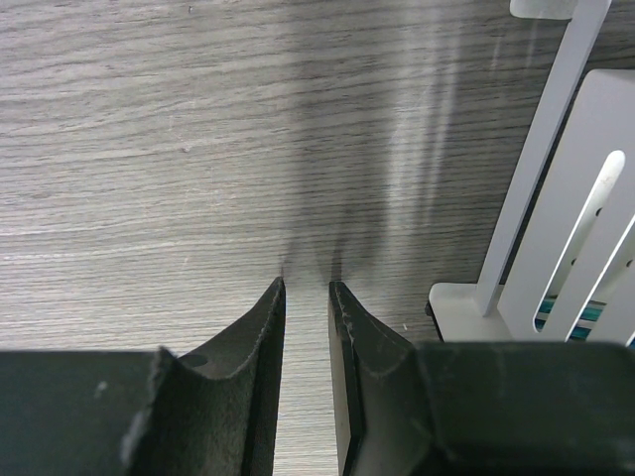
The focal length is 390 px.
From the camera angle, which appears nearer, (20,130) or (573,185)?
(573,185)

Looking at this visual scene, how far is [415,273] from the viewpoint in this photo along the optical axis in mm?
150

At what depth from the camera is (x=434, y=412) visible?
0.111ft

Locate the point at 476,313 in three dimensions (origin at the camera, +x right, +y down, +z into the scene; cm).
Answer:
(6.0, 2.8, 14.7)

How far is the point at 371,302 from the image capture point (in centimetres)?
15.9

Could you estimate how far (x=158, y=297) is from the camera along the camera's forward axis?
156 mm

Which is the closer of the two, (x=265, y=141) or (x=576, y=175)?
(x=576, y=175)

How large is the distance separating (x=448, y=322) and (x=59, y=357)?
0.439ft

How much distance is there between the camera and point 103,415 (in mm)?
30

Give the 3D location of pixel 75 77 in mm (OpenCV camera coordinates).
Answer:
(-70, -47, 112)

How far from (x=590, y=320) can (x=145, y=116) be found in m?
0.132

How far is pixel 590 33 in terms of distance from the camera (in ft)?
0.321

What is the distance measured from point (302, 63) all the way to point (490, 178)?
71 millimetres

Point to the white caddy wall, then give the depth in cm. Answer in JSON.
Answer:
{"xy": [556, 248], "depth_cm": 9.9}

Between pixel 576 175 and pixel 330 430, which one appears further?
pixel 330 430

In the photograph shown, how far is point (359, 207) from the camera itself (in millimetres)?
135

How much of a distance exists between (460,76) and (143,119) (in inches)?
3.76

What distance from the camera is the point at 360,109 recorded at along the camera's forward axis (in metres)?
0.117
